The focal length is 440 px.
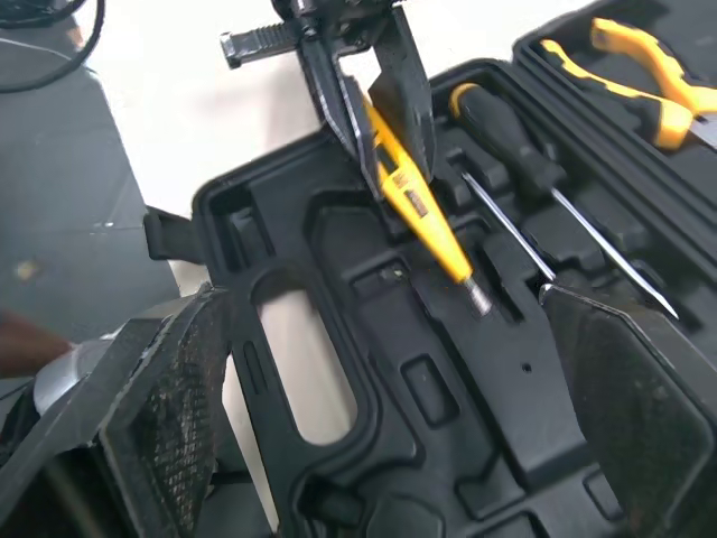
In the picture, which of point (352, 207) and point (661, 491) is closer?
point (661, 491)

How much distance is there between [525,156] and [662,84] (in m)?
0.083

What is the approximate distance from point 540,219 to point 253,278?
0.135 meters

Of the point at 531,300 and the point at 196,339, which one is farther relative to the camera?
the point at 531,300

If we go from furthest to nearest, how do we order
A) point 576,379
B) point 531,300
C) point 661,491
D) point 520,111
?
point 520,111
point 531,300
point 576,379
point 661,491

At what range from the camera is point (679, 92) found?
0.213 metres

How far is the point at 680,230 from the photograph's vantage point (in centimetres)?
17.9

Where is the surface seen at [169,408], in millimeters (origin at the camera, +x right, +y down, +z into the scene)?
(-27, 21, 64)

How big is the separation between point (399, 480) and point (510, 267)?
0.099 m

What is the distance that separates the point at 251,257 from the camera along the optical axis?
9.08 inches

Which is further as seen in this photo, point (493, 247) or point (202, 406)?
point (493, 247)

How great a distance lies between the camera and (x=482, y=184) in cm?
22.1

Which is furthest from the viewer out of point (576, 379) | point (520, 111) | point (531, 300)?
point (520, 111)

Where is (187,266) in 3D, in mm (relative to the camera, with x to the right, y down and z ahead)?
(-93, -1, 242)

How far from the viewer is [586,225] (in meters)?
0.195

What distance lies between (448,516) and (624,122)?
0.645ft

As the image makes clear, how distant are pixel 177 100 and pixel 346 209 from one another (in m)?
0.200

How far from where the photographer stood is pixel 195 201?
0.771 feet

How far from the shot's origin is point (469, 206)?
8.56 inches

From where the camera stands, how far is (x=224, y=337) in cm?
9.4

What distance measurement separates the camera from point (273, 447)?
161 millimetres

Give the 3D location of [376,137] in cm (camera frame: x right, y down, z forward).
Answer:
(0.9, -6.3, 21.4)

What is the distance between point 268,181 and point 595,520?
0.210m
